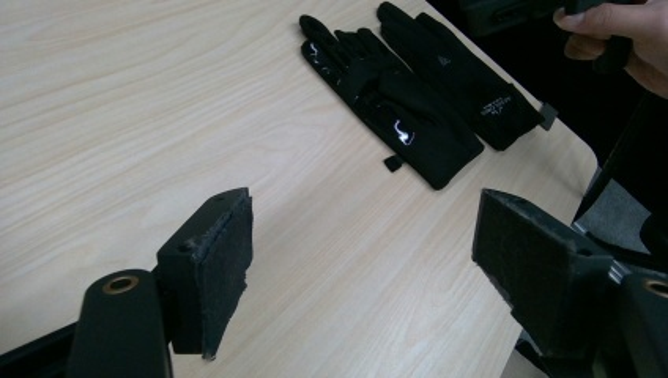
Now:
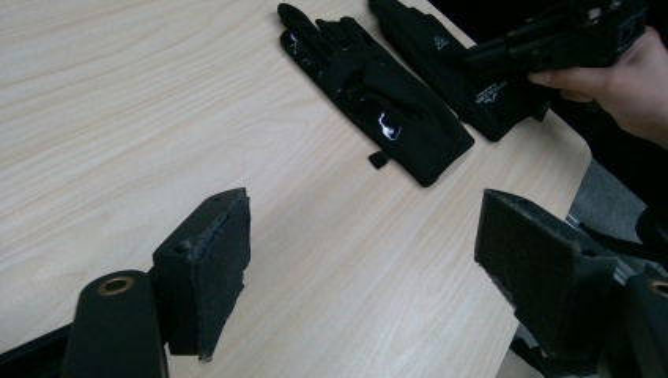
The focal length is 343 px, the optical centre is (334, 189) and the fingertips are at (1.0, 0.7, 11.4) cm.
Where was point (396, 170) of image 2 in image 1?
[409, 173]
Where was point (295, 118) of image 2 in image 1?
[315, 123]
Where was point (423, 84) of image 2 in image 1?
[434, 93]
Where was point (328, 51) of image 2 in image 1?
[346, 60]
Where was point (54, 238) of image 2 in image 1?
[99, 228]
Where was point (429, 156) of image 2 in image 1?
[441, 161]
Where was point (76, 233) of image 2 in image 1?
[118, 224]
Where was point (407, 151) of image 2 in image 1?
[420, 156]
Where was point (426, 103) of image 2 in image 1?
[438, 111]
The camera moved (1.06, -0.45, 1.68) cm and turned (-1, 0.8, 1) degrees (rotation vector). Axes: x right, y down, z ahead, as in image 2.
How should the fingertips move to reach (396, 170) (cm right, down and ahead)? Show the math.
In image 1: (409, 173)
Lens distortion: small
Corrected for the turn = (409, 173) rotated by (1, -0.8, -1) degrees = (404, 166)
Parallax in x = 404 - 396 = 8 px, too small to triangulate
Depth by eye ≈ 29.2 cm
Right of the camera = (x - centre x) · depth / focal length = (396 - 334) · 29.2 / 343 = 5.3 cm
Down from the camera = (y - centre y) · depth / focal length = (170 - 189) · 29.2 / 343 = -1.6 cm
From the fingertips = (right, down, depth) - fingertips = (5.3, -1.6, 29.2) - (1.0, 0.7, 11.4) = (4.3, -2.3, 17.8) cm
Between the fingers? no
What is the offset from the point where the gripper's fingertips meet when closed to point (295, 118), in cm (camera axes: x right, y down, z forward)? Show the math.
In image 1: (315, 123)
Lens distortion: small
Corrected for the turn = (315, 123) rotated by (1, -0.8, -1) degrees = (309, 117)
Parallax in x = 309 - 295 = 14 px
Pixels from centre = 309 - 334 = -25 px
Depth = (focal length · move right - pixels from centre · move ahead) / parallax = (343 · 1.06 - (-25) · 1.68) / 14 = (363.58 - (-42)) / 14 = 405.58 / 14 = 29.0 cm
Right of the camera = (x - centre x) · depth / focal length = (295 - 334) · 29.0 / 343 = -3.3 cm
Down from the camera = (y - centre y) · depth / focal length = (118 - 189) · 29.0 / 343 = -6.0 cm
From the fingertips = (right, down, depth) - fingertips = (-3.3, -6.0, 29.0) - (1.0, 0.7, 11.4) = (-4.3, -6.7, 17.6) cm
Between the fingers? no
